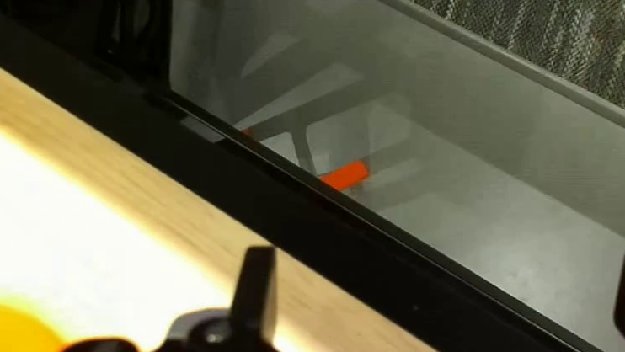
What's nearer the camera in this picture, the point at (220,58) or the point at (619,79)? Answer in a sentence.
That would be the point at (619,79).
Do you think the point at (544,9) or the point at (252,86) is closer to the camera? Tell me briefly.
The point at (544,9), I think.
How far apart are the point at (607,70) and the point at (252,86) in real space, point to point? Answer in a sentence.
I'd say 0.688 metres.
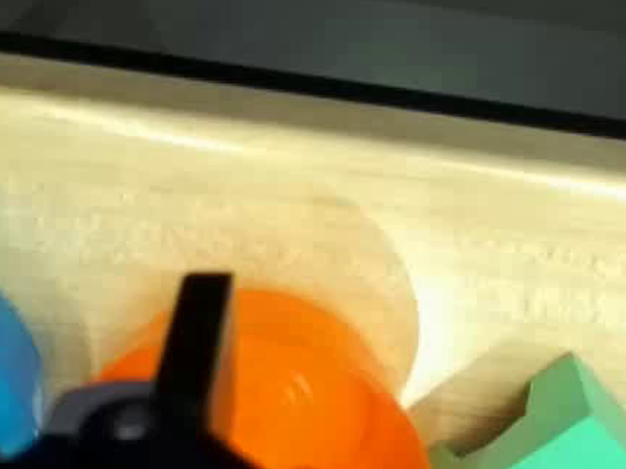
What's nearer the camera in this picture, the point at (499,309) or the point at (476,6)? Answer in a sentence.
That would be the point at (499,309).
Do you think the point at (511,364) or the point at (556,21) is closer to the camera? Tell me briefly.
The point at (511,364), I think.
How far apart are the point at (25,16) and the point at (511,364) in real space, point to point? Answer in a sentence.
I'd say 1.108 metres.
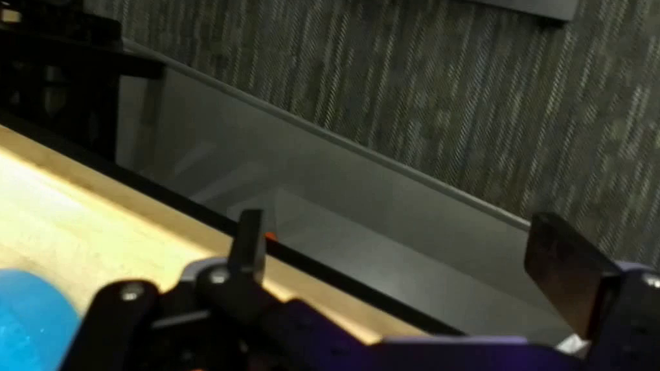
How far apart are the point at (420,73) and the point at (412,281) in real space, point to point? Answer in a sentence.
I'd say 0.529 metres.
